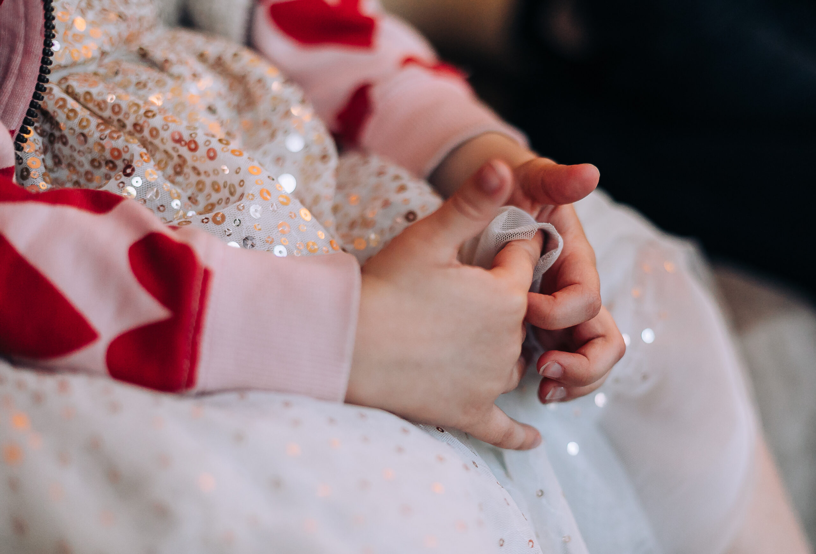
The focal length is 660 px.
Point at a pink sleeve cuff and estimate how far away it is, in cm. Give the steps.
Location: (280, 323)
Opposite edges: (202, 338), (357, 307)
Size in pixels = √((357 - 202)² + (338 - 307)²) = 158 px
True size ≈ 5.2 cm
Distance from the camera = focal length × true size / size in pixels = 660 × 5.2 / 158 = 21.7 cm
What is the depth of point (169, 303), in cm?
20.6
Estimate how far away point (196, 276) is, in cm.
20.7
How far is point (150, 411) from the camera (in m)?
0.188
